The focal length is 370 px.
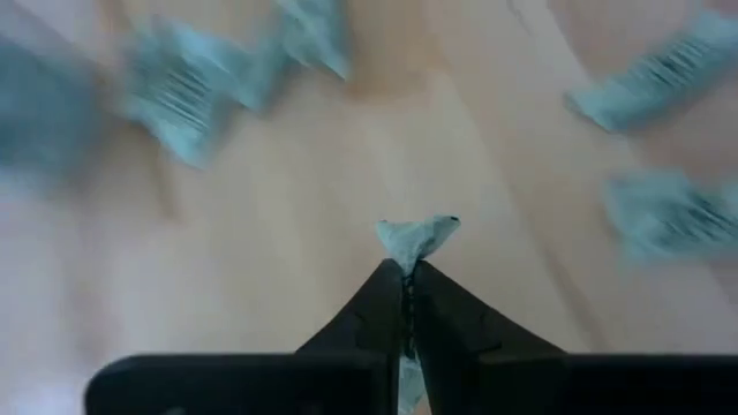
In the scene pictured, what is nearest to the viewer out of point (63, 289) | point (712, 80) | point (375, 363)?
point (375, 363)

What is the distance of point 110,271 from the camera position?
168 mm

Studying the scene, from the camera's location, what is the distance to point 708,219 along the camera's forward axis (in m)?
0.120

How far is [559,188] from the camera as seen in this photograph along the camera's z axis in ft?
0.454

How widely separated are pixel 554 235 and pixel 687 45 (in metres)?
0.085

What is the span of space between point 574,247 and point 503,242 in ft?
0.081

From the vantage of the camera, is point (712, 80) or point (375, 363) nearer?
point (375, 363)

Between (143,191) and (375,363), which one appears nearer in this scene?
(375,363)

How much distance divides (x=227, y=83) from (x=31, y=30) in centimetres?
13.8

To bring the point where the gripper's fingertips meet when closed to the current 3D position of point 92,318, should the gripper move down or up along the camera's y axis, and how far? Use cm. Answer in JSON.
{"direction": "down", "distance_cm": 2.8}

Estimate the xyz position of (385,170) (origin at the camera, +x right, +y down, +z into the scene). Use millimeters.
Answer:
(5, -18, 152)

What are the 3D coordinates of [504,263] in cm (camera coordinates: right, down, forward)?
(4.9, 1.8, 13.8)

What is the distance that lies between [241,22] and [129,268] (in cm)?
12.5

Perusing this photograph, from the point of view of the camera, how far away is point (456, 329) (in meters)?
0.066

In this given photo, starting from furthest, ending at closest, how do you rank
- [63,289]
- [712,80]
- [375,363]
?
[63,289], [712,80], [375,363]

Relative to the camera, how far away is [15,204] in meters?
0.184

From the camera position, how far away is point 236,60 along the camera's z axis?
15.8 cm

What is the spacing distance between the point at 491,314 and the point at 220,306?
0.121 m

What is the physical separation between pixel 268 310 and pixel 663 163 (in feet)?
0.522

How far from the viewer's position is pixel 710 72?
5.17 inches

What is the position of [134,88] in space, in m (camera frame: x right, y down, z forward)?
(-0.112, -0.059, 0.174)

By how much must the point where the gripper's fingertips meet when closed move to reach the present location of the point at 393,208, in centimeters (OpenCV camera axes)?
(-0.2, -2.1, 3.9)

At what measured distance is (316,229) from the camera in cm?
15.3

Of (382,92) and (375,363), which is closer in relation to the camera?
(375,363)

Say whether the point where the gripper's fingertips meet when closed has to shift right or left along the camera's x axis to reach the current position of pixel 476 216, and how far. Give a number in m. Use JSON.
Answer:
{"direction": "right", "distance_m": 0.030}

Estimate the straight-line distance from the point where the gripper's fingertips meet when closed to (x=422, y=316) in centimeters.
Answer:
2.4

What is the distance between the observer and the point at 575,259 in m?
0.133
